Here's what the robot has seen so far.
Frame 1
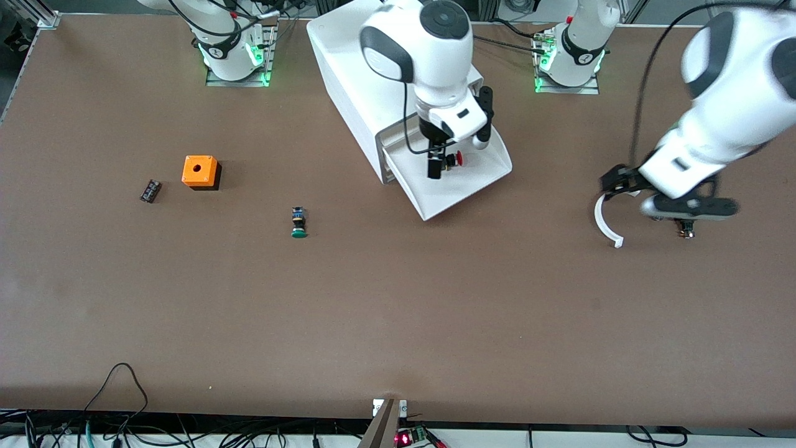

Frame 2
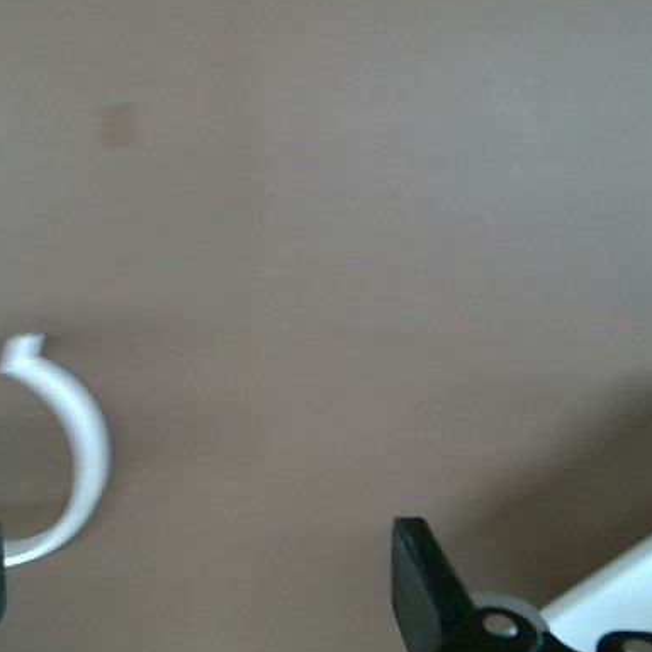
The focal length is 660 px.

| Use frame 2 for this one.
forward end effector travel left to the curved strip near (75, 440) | 12.9 inches |
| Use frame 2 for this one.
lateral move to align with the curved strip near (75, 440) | left 4.6 inches |
